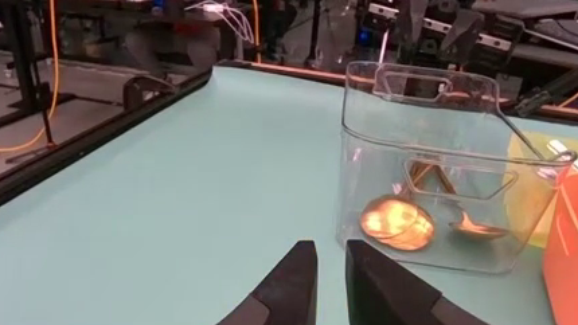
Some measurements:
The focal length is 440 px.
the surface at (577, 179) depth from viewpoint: 34 centimeters.
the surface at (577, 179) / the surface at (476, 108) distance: 15 centimeters.
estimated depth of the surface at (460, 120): 47 centimeters.
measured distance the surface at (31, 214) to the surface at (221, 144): 23 centimeters.
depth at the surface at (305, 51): 353 centimeters.
